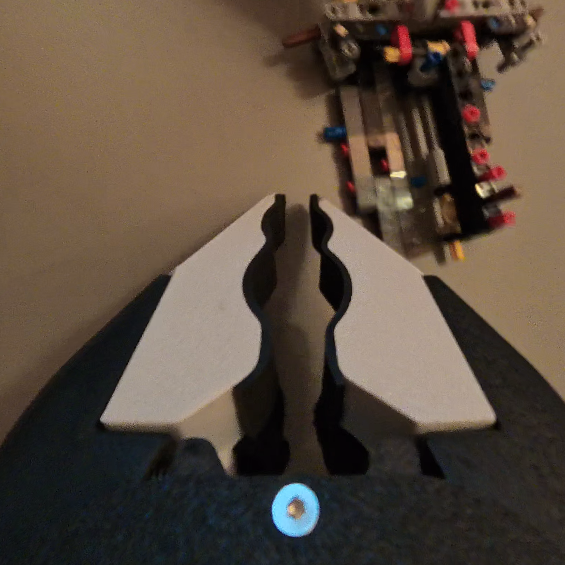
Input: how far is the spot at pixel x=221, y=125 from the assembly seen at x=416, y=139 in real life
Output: Roughly 8.4 centimetres.
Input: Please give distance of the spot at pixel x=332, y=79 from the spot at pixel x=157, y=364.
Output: Roughly 13.9 centimetres.
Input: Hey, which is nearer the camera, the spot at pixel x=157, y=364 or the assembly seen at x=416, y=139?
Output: The spot at pixel x=157, y=364.
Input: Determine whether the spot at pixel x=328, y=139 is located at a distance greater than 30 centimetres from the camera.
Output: Nope.
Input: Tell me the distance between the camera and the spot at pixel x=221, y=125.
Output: Roughly 15.0 centimetres.
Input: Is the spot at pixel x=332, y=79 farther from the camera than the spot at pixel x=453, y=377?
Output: Yep.
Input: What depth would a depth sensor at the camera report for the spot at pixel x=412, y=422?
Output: Roughly 6.5 centimetres.
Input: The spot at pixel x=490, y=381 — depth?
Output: Roughly 7.0 centimetres.
